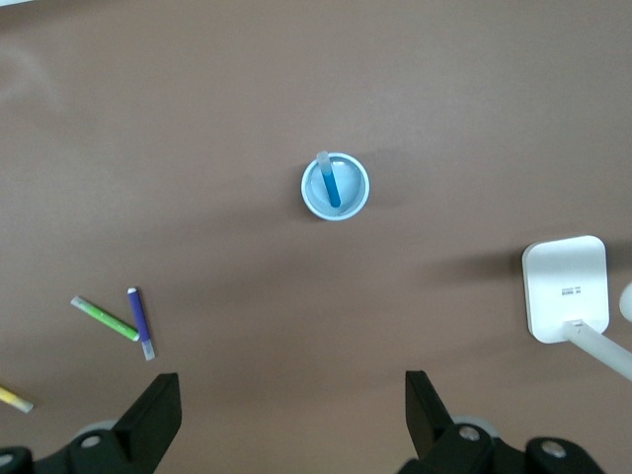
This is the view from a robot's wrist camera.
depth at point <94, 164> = 24.5in
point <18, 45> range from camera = 23.3in
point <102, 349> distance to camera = 27.1in
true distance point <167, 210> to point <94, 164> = 5.5in
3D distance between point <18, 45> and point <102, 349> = 20.3in
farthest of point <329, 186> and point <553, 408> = Point <553, 408>
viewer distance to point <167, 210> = 24.8in
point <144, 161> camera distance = 24.2in
